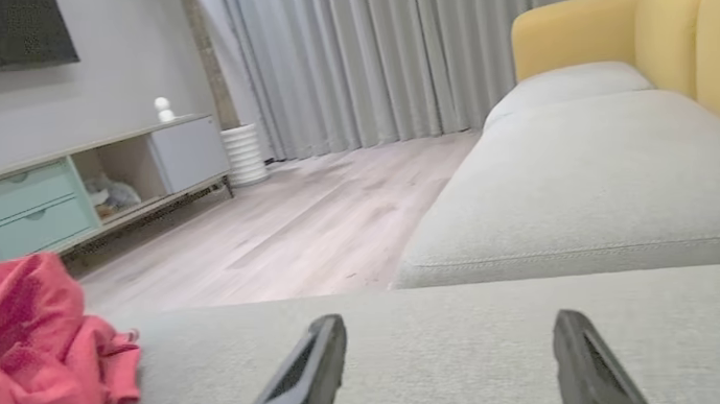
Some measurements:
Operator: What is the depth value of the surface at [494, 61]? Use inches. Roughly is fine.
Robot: I'd estimate 141 inches.
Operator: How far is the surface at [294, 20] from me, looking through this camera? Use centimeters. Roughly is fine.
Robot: Estimated at 397 centimeters.
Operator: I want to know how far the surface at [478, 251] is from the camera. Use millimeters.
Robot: Roughly 616 millimeters from the viewpoint.
